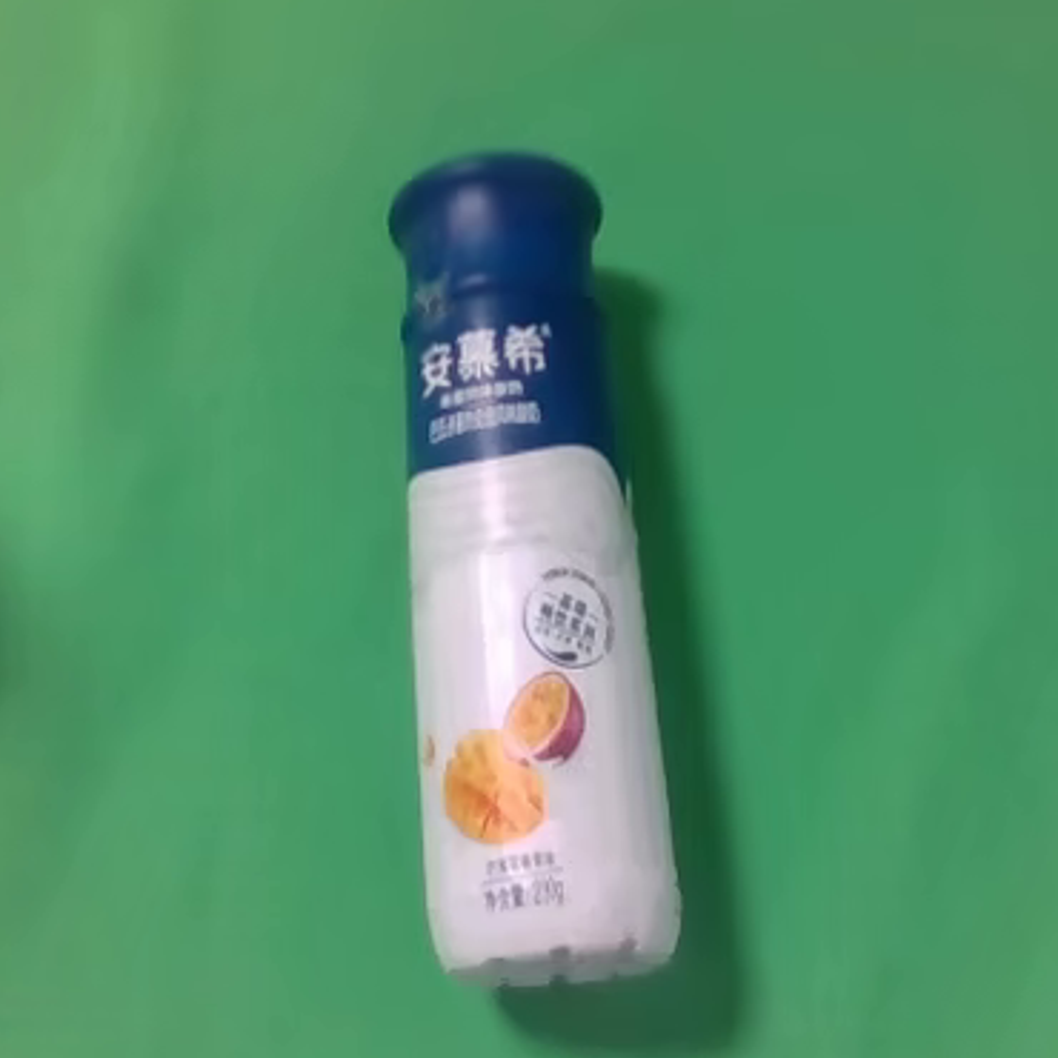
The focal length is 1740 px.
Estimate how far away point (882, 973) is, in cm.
36.8
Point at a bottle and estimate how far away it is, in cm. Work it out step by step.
Pixel: (544, 816)
Opposite edges: (468, 160), (562, 979)
Size in the image = sqrt((562 - 468)^2 + (979 - 160)^2) = 824 px
Physical size: about 17.1 cm
Depth = focal length * physical size / size in the image = 1740 * 17.1 / 824 = 36.1 cm
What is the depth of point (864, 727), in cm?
38.6
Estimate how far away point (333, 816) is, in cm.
37.4
